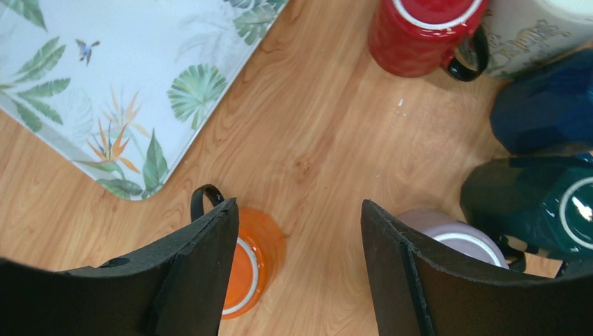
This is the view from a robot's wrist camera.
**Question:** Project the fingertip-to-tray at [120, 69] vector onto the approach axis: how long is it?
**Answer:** 8.9 inches

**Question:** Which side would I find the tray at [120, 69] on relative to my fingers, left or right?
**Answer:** left

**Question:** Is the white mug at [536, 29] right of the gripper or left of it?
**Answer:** right

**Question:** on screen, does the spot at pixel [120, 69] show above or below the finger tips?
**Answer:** above

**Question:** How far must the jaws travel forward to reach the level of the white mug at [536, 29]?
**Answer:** 5.5 inches

